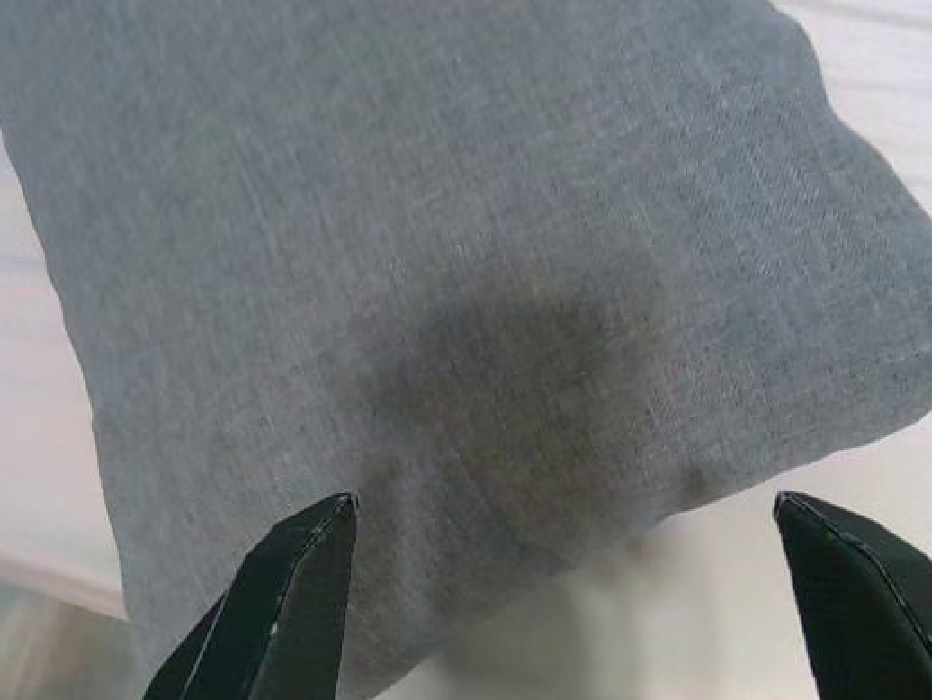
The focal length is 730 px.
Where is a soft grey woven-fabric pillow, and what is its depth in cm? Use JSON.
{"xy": [528, 274], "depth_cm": 16.4}
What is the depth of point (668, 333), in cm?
15.8
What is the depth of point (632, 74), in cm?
17.0
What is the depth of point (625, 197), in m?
0.163
